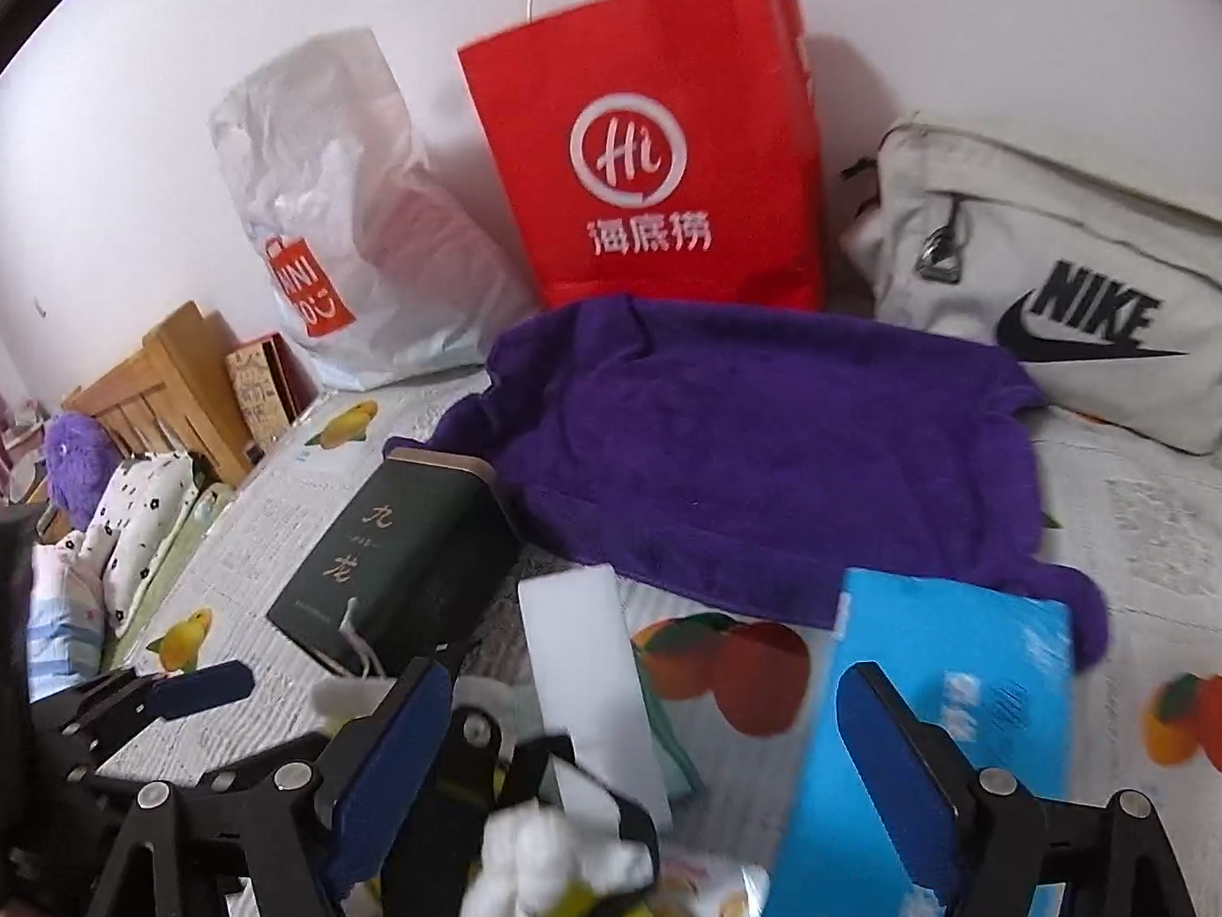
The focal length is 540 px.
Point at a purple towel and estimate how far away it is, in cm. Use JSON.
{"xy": [731, 454], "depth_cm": 30.8}
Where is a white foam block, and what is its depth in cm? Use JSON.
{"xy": [575, 629], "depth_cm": 15.2}
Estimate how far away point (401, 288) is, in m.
0.369
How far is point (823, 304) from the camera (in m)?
0.375
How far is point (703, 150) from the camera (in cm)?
29.1
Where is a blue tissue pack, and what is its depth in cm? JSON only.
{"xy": [982, 661], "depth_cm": 14.2}
